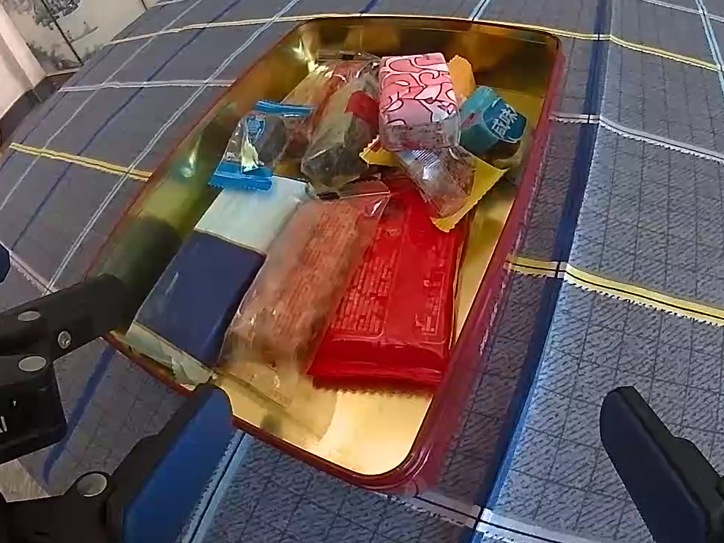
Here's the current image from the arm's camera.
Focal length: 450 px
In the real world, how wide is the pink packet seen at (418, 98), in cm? Roughly 3.1 cm
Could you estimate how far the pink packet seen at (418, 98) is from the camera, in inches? Roughly 6.9 in
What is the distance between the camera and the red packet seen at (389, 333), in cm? Roughly 17.5 cm
